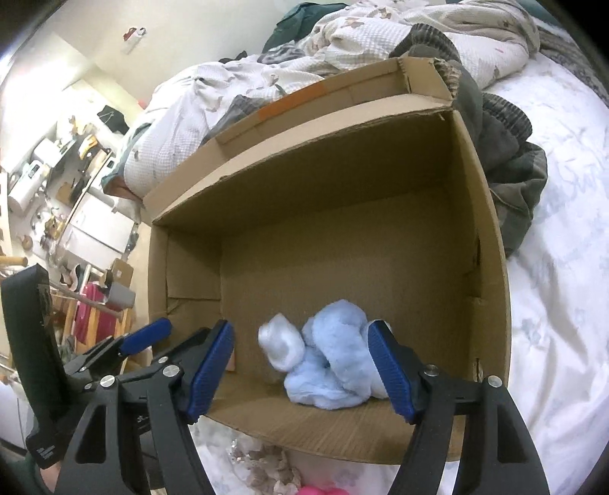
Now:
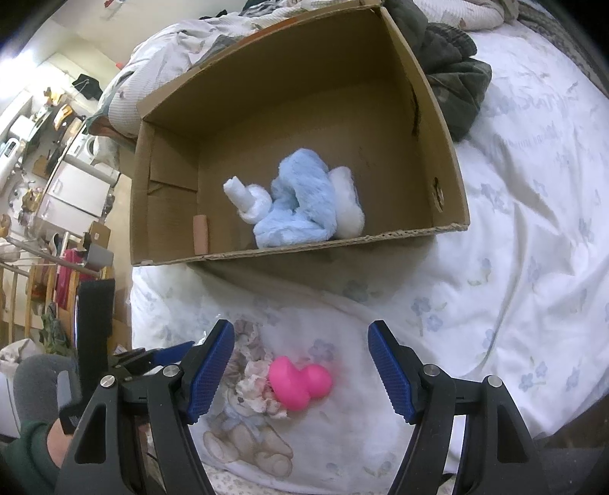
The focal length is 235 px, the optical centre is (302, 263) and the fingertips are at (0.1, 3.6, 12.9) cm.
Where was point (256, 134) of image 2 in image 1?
[285, 251]
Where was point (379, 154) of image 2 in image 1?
[424, 299]
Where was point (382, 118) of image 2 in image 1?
[430, 249]
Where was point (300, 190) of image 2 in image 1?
[336, 365]
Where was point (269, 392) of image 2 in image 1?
out of view
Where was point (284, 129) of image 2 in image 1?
[317, 252]
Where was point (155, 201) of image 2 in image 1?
[175, 320]
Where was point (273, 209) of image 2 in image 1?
[305, 360]
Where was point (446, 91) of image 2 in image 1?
[504, 210]
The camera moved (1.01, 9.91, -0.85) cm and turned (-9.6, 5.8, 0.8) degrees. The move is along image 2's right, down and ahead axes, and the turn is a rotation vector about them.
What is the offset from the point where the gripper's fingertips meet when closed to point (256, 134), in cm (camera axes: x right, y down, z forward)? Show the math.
In image 1: (285, 251)
Lens distortion: too large to triangulate
Estimated depth: about 24.7 cm
Right of the camera: about -5.6 cm
Down from the camera: about -15.5 cm
Offset = (right, down, depth) - fingertips = (-5.6, -15.5, 24.7) - (0.1, 3.6, 12.9) = (-5.7, -19.1, 11.8) cm
If I closed now, would that point be between the fingertips? no
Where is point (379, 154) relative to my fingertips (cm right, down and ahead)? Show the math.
In image 1: (424, 299)
Lens distortion: too large to triangulate
Estimated depth: about 19.3 cm
Right of the camera: about 7.2 cm
Down from the camera: about -10.2 cm
Offset = (right, down, depth) - fingertips = (7.2, -10.2, 19.3) - (0.1, 3.6, 12.9) = (7.1, -13.8, 6.4) cm
If I closed now, would that point be between the fingertips? no
